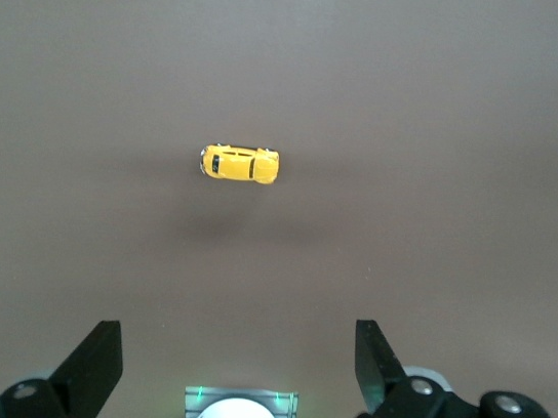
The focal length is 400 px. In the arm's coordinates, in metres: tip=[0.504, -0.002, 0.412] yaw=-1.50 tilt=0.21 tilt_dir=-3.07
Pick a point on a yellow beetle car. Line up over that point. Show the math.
Yellow beetle car: pixel (233, 162)
Going straight down, the gripper lands at: (256, 134)
Offset right in the image: about -0.031 m
Offset up in the image: about -0.032 m
Image right, in the arm's axes = (cos(yaw), sin(yaw)) = (cos(-1.50), sin(-1.50)) = (0.071, -0.997)
Image up, in the arm's axes = (-sin(yaw), cos(yaw)) = (0.997, 0.071)
Move = offset right * image right + offset up * image up = -0.031 * (0.071, -0.997) + (-0.032) * (0.997, 0.071) = (-0.034, 0.029) m
Goal = tip + move = (0.504, -0.002) + (-0.034, 0.029) = (0.470, 0.027) m
Length of the move = sqrt((-0.034)^2 + 0.029^2) = 0.045 m
Lined up already (within 0.02 m)? 0.045 >= 0.02, so no
